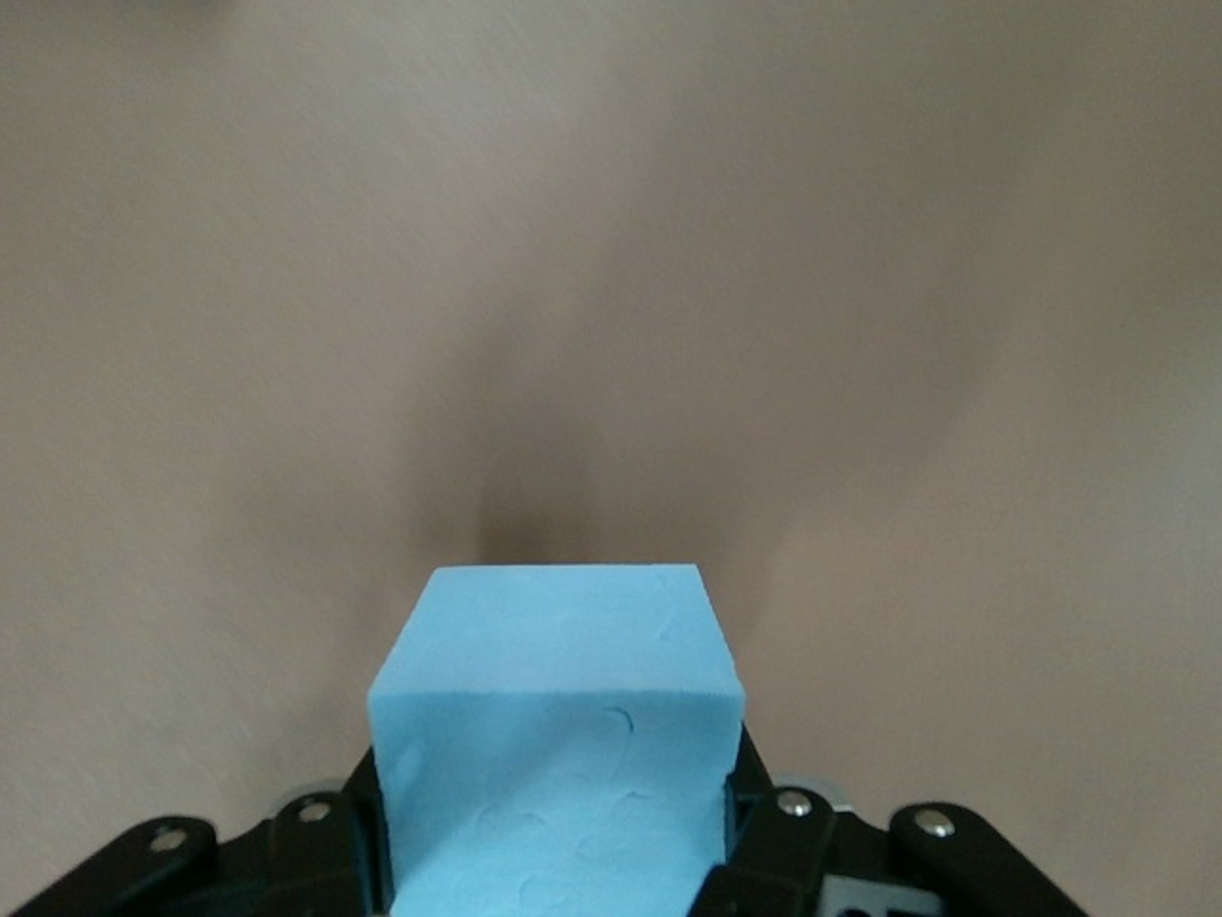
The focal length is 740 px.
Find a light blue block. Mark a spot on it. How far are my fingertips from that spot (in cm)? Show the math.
Where the fingertips would meet: at (567, 730), depth: about 16.4 cm
Light blue block: at (558, 705), depth: about 12.0 cm
Forward = object depth - fingertip depth = 12.0 - 16.4 = -4.4 cm
Right of the fingertips: about 0.2 cm
Down from the fingertips: about -2.0 cm
Straight-line distance = sqrt(forward^2 + right^2 + down^2) = sqrt((-4.4)^2 + 0.2^2 + (-2.0)^2) = 4.8 cm
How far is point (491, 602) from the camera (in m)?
0.15
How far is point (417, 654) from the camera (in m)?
0.13
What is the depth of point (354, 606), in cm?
18.6
